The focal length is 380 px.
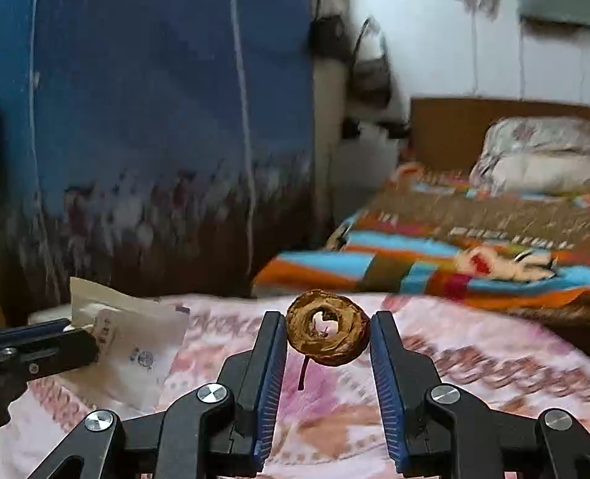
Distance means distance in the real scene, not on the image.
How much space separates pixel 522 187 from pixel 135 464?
1.998m

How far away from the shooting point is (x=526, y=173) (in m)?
1.671

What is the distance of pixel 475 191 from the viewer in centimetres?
179.5

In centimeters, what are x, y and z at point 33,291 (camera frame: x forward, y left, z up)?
(78.1, 65.9, -13.5)

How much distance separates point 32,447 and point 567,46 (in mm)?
2972

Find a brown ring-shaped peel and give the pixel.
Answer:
(326,327)

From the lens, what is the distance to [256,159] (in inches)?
55.18

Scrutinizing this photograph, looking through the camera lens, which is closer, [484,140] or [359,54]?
[484,140]

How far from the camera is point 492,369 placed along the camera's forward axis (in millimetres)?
241

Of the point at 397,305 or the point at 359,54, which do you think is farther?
the point at 359,54

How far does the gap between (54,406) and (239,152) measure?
115.2 centimetres

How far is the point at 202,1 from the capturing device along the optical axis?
3.359ft

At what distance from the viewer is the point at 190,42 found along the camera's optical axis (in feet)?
3.328

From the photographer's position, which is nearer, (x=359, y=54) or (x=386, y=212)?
(x=386, y=212)

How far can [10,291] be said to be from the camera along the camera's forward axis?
2.555ft

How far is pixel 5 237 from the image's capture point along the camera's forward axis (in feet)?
2.480

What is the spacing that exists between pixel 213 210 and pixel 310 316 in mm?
1122

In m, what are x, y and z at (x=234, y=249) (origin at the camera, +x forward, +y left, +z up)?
(1.320, 0.214, -0.035)
